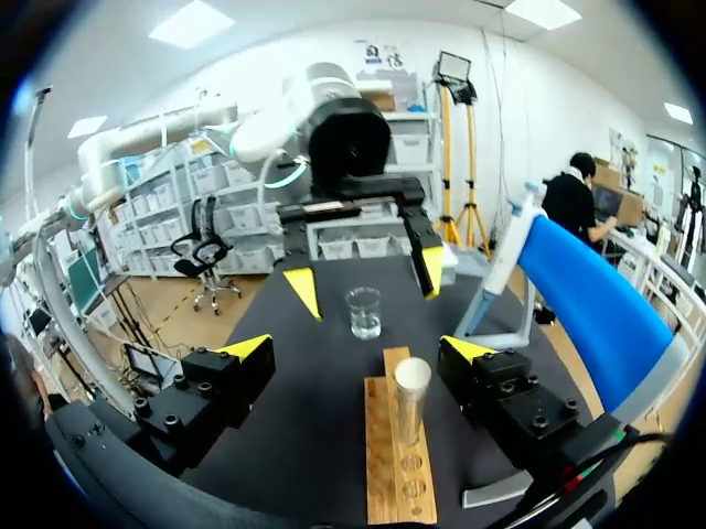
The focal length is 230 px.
Tell me how far into the scene pixel (247, 191) sits, measured from the camera.
Answer:
About 2.19 meters.
Tell me how far into the scene pixel (181, 222) sits, measured from the camera.
Answer:
About 2.01 meters.
Tell me how far into the scene pixel (557, 241) sits, measured from the camera.
Answer:
About 0.17 meters.
Tell me how far into the scene pixel (519, 160) sits, measured from the camera.
Answer:
About 1.98 meters.
